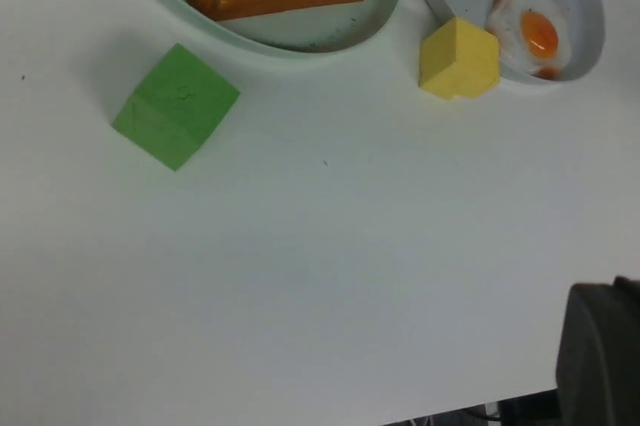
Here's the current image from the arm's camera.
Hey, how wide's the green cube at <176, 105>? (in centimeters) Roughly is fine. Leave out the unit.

4

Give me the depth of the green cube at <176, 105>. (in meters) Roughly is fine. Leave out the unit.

0.28

